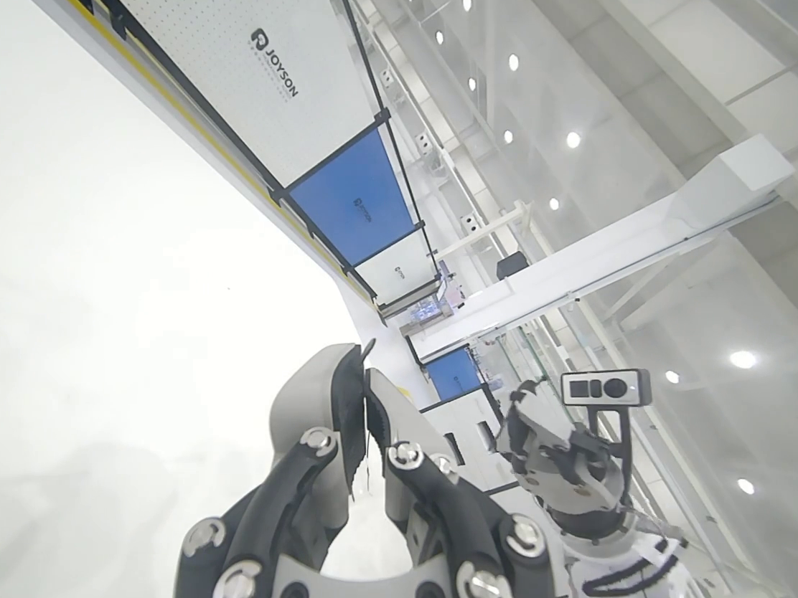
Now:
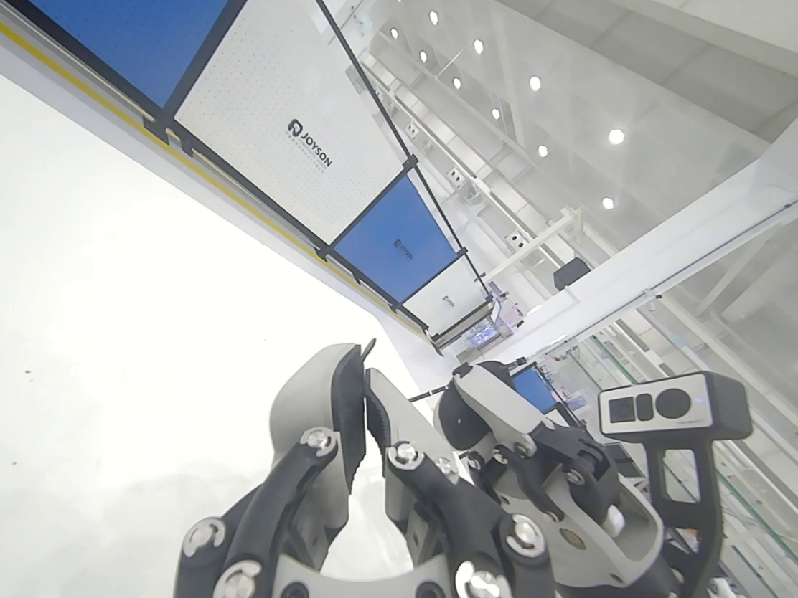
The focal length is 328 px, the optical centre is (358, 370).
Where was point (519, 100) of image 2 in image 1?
[496, 75]
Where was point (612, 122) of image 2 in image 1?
[572, 125]
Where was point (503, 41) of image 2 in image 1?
[491, 5]
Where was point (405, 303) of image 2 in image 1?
[357, 267]
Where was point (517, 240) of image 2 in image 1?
[471, 223]
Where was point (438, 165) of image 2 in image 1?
[408, 125]
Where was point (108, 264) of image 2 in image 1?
[58, 179]
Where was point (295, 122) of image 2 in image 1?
[260, 33]
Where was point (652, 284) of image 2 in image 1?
[575, 287]
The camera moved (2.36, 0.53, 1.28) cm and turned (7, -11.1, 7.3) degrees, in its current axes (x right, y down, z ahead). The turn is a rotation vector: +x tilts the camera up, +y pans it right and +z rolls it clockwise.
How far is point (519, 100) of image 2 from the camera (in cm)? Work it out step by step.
Match in image 1: (496, 75)
Lens distortion: too large to triangulate
Depth: about 411.9 cm
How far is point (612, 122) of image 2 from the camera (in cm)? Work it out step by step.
Match in image 1: (572, 125)
Lens distortion: too large to triangulate
Depth: about 327.2 cm
